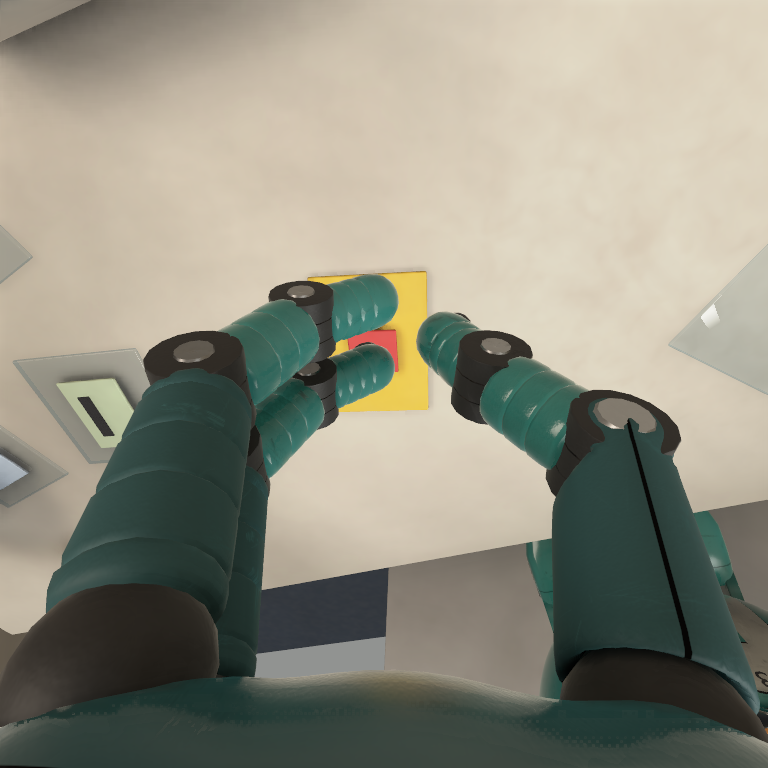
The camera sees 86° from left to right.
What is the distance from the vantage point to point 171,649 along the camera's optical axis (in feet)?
0.128

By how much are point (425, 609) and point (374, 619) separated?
45.23 inches

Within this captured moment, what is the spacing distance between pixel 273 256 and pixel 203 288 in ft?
0.213

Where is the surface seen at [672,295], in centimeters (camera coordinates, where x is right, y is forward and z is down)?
(21.5, 30.6, -6.6)

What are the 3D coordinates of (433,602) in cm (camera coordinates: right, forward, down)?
(12.7, 105.9, 56.3)

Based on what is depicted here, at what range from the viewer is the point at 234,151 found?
0.873 ft

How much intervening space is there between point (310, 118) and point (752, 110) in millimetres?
261

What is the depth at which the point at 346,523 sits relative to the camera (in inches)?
18.94

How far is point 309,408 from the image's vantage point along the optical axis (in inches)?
4.23

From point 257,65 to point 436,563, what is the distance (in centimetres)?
115.4

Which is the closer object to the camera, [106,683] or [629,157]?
[106,683]

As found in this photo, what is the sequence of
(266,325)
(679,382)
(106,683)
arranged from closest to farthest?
(106,683), (266,325), (679,382)

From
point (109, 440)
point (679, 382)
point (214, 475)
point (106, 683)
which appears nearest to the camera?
point (106, 683)

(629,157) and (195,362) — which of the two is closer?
(195,362)

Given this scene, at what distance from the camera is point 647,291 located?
305mm

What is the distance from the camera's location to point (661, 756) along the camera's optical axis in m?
0.032

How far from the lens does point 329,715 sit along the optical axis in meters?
0.031

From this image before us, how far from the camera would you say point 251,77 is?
0.243m

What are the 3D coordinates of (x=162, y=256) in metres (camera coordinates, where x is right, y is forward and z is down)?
(-0.166, 0.308, -0.096)

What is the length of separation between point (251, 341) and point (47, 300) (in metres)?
0.357

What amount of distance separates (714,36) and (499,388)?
274mm

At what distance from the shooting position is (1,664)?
1423mm

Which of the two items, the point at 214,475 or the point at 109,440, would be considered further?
the point at 109,440
